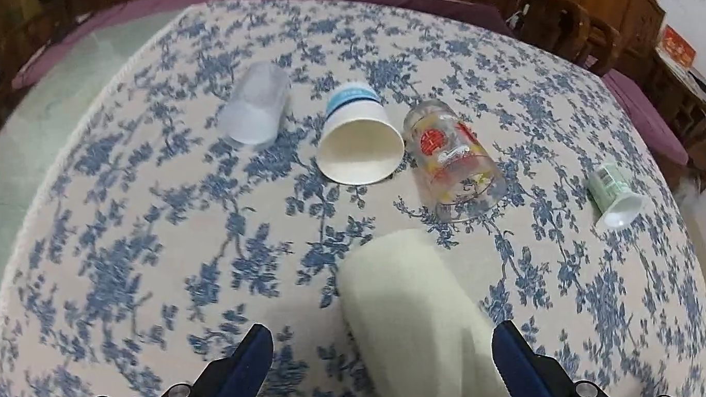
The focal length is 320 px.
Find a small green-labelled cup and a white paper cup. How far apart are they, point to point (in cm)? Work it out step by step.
Small green-labelled cup: pixel (616, 195), depth ≈ 28.5 cm
White paper cup: pixel (357, 141), depth ≈ 24.9 cm
Gap across the image ≈ 28.5 cm
Depth gap = 28.5 − 24.9 = 3.6 cm
Total distance = √(gap across the image² + depth gap²) = √(28.5² + 3.6²) = 28.7 cm
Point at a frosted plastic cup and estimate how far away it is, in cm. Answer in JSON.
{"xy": [255, 105], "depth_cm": 25.7}
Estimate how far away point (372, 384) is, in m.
0.203
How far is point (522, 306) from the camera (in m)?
0.250
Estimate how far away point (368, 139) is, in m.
0.248
